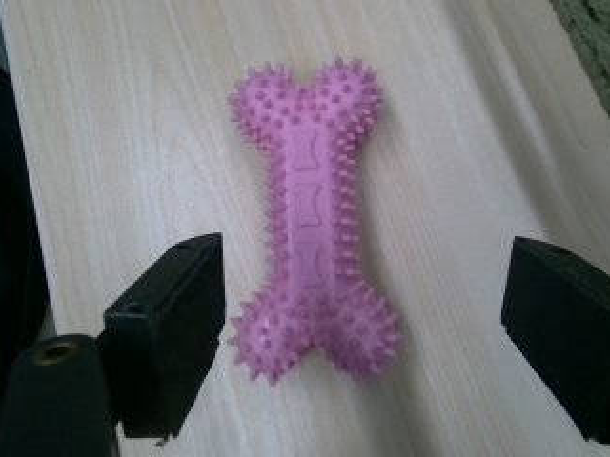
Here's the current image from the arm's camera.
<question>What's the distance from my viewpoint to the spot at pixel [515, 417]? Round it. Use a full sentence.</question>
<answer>The spot at pixel [515, 417] lies at roughly 15 centimetres from the camera.</answer>
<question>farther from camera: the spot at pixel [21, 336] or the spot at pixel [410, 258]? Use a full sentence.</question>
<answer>Depth comparison of the spot at pixel [21, 336] and the spot at pixel [410, 258]: the farther is the spot at pixel [21, 336].</answer>
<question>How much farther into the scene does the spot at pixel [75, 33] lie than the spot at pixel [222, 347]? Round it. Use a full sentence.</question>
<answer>Along the optical axis, the spot at pixel [75, 33] lies beyond the spot at pixel [222, 347] by 4 centimetres.</answer>
